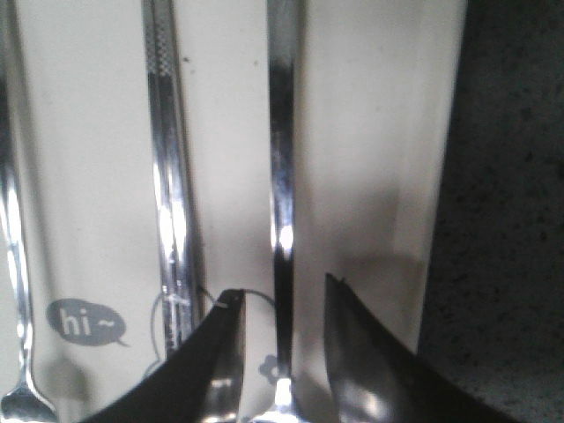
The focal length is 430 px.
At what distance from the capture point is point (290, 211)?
0.434 ft

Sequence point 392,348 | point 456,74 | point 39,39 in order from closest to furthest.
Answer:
1. point 392,348
2. point 456,74
3. point 39,39

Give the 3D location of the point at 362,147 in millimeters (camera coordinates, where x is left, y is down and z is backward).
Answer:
(-24, -15, -125)

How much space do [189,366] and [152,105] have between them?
3.37 inches

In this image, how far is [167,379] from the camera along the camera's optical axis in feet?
0.240

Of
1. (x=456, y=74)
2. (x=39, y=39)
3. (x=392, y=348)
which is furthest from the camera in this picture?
(x=39, y=39)

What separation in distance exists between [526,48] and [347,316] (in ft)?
0.270

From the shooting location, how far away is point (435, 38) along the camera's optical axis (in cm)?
11.3

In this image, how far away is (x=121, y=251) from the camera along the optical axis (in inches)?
5.90

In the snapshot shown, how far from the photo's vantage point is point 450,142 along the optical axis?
0.121 meters

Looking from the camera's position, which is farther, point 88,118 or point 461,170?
point 88,118

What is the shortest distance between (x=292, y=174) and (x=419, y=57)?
0.153ft

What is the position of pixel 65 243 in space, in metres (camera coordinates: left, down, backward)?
(0.075, 0.015, -0.154)

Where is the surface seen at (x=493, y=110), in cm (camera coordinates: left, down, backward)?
(-5.7, -2.4, -11.7)

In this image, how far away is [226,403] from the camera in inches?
3.29

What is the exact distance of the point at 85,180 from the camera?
14.7 cm

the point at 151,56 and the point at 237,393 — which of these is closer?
the point at 237,393

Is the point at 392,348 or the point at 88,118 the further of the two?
the point at 88,118

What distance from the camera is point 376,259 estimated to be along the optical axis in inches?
5.15

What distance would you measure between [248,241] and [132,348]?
0.062 m

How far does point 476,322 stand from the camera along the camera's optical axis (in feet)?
0.426

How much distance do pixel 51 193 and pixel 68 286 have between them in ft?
0.112
